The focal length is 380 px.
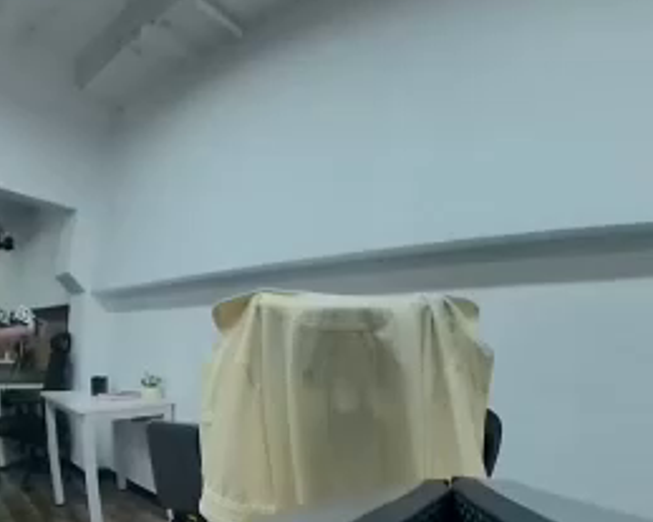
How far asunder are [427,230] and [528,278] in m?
0.414

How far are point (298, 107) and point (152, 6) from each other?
1.393m

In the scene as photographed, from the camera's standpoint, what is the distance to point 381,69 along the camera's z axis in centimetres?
164.5

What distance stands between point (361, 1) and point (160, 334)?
2383 mm

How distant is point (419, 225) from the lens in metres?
1.401

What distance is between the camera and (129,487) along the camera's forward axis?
110.44 inches

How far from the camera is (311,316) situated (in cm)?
51.2

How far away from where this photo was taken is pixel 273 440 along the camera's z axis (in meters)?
0.502

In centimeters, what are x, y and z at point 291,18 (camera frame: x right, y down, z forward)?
(-27.7, -142.2, 214.5)

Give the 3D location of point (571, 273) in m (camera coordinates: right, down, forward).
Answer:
(0.788, 0.035, 1.066)

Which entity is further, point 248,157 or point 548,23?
point 248,157

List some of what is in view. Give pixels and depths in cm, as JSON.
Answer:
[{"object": "yellow garment", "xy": [346, 407], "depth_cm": 50.5}]

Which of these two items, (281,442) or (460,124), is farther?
(460,124)

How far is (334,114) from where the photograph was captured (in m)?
1.773

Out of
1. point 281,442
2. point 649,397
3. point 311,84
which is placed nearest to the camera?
point 281,442

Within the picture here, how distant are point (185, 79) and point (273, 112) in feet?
3.910

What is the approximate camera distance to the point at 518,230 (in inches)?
45.39

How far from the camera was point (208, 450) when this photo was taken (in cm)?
52.6
